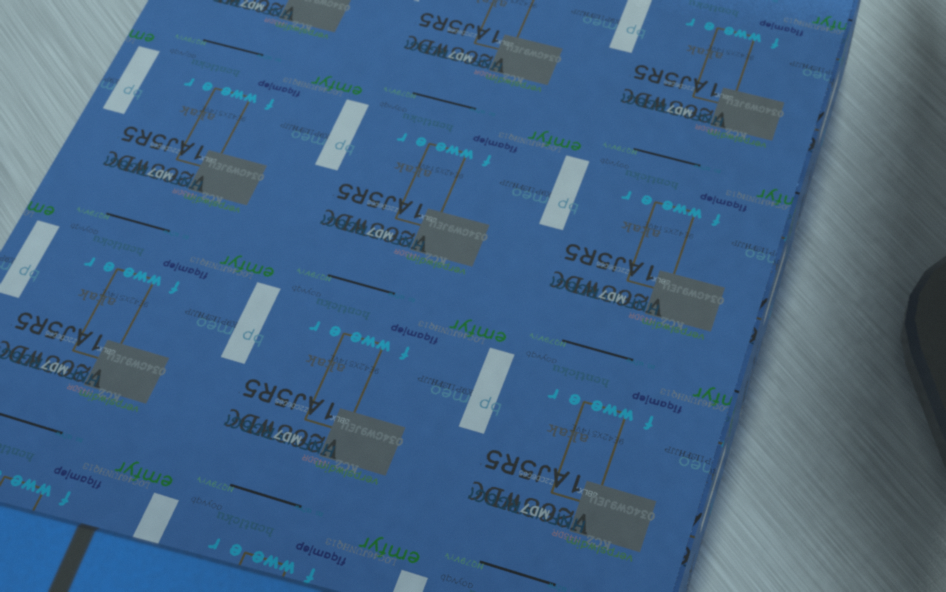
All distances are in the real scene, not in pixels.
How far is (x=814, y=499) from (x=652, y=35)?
0.380 feet

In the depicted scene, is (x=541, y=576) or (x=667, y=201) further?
(x=667, y=201)

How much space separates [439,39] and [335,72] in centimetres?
2.6

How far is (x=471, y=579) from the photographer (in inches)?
13.65

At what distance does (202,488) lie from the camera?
35.9 centimetres

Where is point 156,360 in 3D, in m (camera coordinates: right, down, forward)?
(-0.068, 0.014, 0.376)

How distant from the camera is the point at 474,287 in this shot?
384mm

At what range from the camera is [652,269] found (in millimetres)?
385

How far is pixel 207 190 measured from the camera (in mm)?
400

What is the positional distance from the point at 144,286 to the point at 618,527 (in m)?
0.117

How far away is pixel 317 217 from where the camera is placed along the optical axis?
39.5 centimetres

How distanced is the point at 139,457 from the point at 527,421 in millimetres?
80

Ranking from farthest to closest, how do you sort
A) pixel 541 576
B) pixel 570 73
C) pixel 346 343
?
pixel 570 73, pixel 346 343, pixel 541 576

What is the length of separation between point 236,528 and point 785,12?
0.182m

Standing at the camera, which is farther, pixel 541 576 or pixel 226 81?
pixel 226 81

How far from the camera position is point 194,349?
1.238 ft

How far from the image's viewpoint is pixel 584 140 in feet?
1.328

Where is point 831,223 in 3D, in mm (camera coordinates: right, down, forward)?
(88, -18, 433)

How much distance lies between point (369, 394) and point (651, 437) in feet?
0.195

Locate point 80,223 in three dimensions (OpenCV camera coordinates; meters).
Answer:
(-0.088, -0.016, 0.396)

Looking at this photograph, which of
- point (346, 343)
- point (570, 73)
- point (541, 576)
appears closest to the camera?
point (541, 576)

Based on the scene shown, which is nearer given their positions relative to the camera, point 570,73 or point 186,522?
point 186,522

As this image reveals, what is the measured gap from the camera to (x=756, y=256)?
1.266ft
